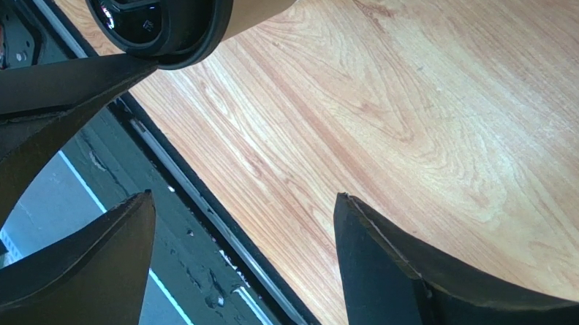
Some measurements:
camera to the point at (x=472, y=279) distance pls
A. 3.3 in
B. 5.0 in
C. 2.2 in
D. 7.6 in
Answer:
A. 3.3 in
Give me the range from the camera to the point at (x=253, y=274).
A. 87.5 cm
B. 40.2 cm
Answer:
B. 40.2 cm
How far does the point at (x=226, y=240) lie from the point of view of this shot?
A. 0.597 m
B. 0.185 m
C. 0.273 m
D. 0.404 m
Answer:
D. 0.404 m
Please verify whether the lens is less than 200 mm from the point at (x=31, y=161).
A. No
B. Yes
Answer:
B. Yes
